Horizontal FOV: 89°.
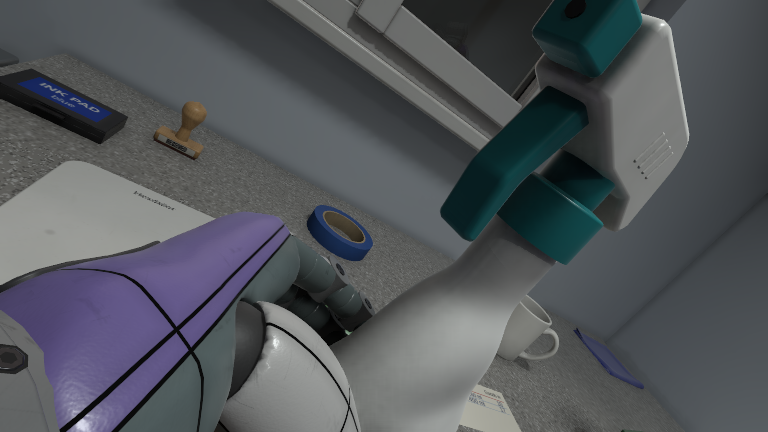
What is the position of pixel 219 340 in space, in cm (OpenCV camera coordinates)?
(-3.0, 2.3, 7.1)

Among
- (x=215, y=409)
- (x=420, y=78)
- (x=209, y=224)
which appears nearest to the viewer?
(x=215, y=409)

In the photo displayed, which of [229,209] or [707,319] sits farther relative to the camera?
[707,319]

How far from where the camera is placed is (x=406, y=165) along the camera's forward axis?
2.662ft

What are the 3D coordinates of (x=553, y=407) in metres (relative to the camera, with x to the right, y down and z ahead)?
(0.269, 0.304, 0.623)

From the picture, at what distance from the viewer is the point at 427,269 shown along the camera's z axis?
786 millimetres

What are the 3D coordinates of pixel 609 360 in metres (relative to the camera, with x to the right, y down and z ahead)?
(0.597, 0.383, 1.039)

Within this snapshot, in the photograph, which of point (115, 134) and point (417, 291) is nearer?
point (417, 291)

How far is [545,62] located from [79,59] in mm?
761

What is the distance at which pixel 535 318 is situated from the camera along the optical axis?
2.038ft

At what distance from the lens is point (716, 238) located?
1.10m

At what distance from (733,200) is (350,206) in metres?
1.02

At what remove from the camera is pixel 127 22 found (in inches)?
23.88

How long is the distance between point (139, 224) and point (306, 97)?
0.42 metres

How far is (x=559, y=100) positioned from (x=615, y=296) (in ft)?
4.04

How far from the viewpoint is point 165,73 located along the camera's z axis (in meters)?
0.65

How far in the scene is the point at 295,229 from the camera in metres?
0.59

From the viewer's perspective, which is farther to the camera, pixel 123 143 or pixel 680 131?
pixel 123 143

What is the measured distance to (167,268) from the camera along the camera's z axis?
0.07 m

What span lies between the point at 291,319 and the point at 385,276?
1.828ft

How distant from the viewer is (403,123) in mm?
768

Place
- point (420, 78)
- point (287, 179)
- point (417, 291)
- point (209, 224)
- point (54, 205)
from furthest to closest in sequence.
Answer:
point (420, 78)
point (287, 179)
point (54, 205)
point (417, 291)
point (209, 224)

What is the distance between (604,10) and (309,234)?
54.9cm
